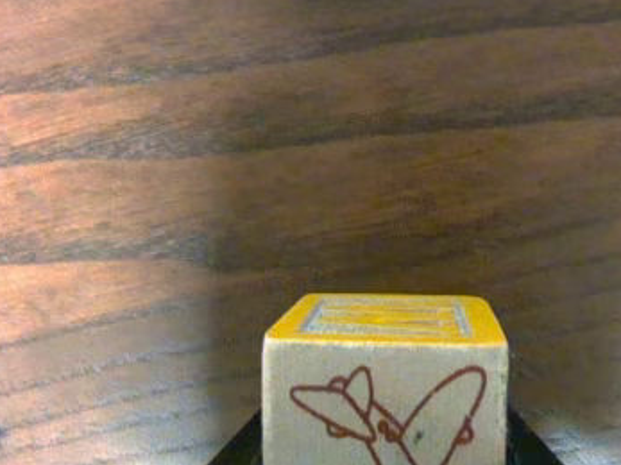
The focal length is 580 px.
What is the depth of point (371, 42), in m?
0.095
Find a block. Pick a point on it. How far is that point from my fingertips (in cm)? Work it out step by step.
Where the fingertips would meet: pixel (372, 456), depth ~ 9.5 cm
Block: pixel (385, 362), depth ~ 7.3 cm
Forward = object depth - fingertip depth = 7.3 - 9.5 = -2.2 cm
Right of the fingertips ~ 0.2 cm
Down from the fingertips ~ -2.0 cm
Distance = sqrt(forward**2 + right**2 + down**2) = sqrt((-2.2)**2 + 0.2**2 + (-2.0)**2) = 3.0 cm
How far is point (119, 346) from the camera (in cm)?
10.3
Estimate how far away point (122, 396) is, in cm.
10.4
